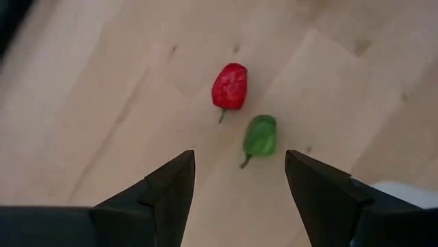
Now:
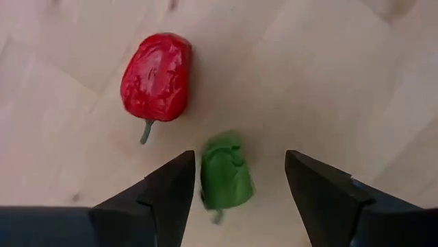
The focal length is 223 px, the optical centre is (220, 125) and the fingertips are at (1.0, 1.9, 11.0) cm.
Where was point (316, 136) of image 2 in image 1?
[318, 122]
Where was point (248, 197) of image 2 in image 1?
[270, 154]
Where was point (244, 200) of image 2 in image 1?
[267, 154]
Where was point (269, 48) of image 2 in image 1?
[290, 71]
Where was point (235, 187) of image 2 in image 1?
[266, 144]
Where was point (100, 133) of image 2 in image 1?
[191, 119]
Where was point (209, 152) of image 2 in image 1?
[258, 121]
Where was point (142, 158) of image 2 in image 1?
[215, 133]
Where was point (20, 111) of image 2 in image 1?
[147, 107]
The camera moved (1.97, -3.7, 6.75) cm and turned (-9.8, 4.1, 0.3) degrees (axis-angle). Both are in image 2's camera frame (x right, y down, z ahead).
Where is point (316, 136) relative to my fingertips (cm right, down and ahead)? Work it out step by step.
In image 1: (318, 122)
Lens distortion: small
Without the rotation = (318, 122) rotated by (9.8, -4.1, -0.3) degrees = (301, 84)
Disparity in y = 84 - 136 = -52 px
Pixels from centre = 84 - 125 = -41 px
Depth = (focal length * move down - pixels from centre * move ahead) / disparity = (223 * (-3.7) - (-41) * 6.75) / (-52) = (-825.1 - (-276.75)) / (-52) = -548.35 / (-52) = 10.5 cm
Right of the camera = (x - centre x) * depth / focal length = (316 - 220) * 10.5 / 223 = 4.5 cm
Down from the camera = (y - centre y) * depth / focal length = (136 - 125) * 10.5 / 223 = 0.5 cm
From the fingertips = (right, down, depth) - fingertips = (4.5, 0.5, 10.5) - (1.0, 1.9, 11.0) = (3.5, -1.4, -0.5) cm
Between the fingers? maybe
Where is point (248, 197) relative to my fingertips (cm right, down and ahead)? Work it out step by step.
In image 1: (270, 154)
Lens distortion: small
Without the rotation = (270, 154) rotated by (9.8, -4.1, -0.3) degrees = (253, 115)
Disparity in y = 115 - 197 = -82 px
Pixels from centre = 115 - 125 = -10 px
Depth = (focal length * move down - pixels from centre * move ahead) / disparity = (223 * (-3.7) - (-10) * 6.75) / (-82) = (-825.1 - (-67.5)) / (-82) = -757.6 / (-82) = 9.2 cm
Right of the camera = (x - centre x) * depth / focal length = (248 - 220) * 9.2 / 223 = 1.2 cm
Down from the camera = (y - centre y) * depth / focal length = (197 - 125) * 9.2 / 223 = 3.0 cm
From the fingertips = (right, down, depth) - fingertips = (1.2, 3.0, 9.2) - (1.0, 1.9, 11.0) = (0.2, 1.1, -1.8) cm
Between the fingers? yes
